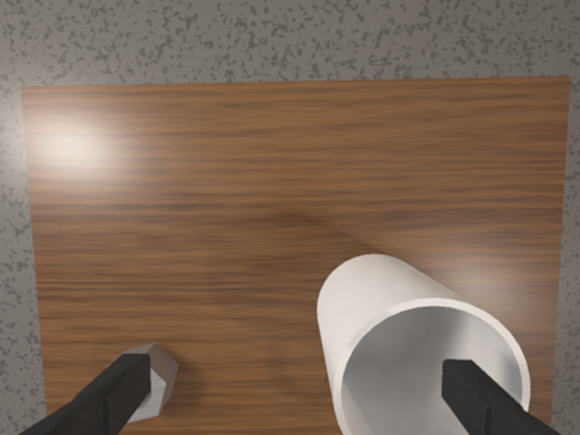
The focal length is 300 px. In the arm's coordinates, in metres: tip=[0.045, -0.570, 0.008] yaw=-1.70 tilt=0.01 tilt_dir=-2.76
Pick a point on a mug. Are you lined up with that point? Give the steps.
Mug: pixel (405, 348)
Where the gripper would land: (294, 288)
Gap right in the image ≈ 0.074 m
Gap up in the image ≈ -0.039 m
Image right, in the arm's axes = (cos(yaw), sin(yaw)) = (cos(-1.70), sin(-1.70)) = (-0.129, -0.992)
Image up, in the arm's axes = (-sin(yaw), cos(yaw)) = (0.992, -0.129)
Move = gap right · image right + gap up · image up = 0.074 · (-0.129, -0.992) + (-0.039) · (0.992, -0.129) = (-0.048, -0.068) m
Target = tip + move = (0.045, -0.570) + (-0.048, -0.068) = (-0.003, -0.638) m
Length of the move = √((-0.048)² + (-0.068)²) = 0.083 m
Lined up (within 0.02 m)? 0.083 ≥ 0.02, so no
